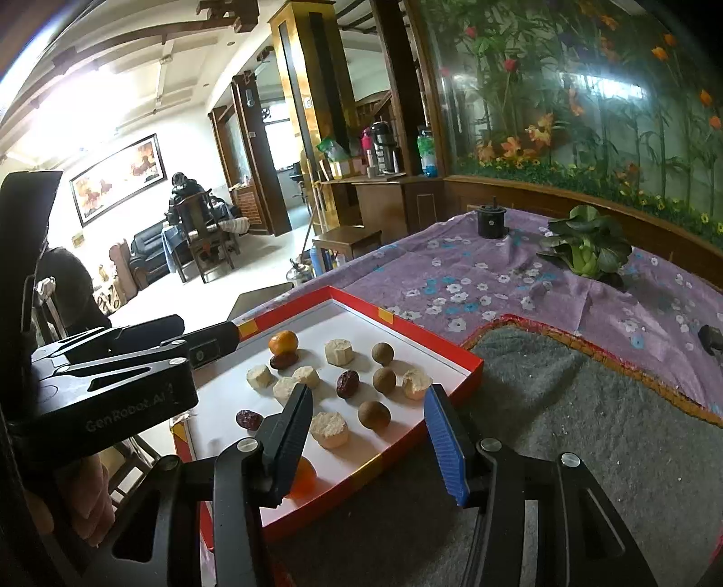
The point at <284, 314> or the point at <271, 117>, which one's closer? The point at <284, 314>.
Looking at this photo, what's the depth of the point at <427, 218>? 1.53 meters.
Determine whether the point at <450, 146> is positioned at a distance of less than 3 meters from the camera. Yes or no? Yes.
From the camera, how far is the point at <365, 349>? 0.30 meters.
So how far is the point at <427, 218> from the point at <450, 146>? 0.46 meters.
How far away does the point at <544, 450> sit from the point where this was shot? 0.17 meters.
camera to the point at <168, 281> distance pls 3.17 meters.
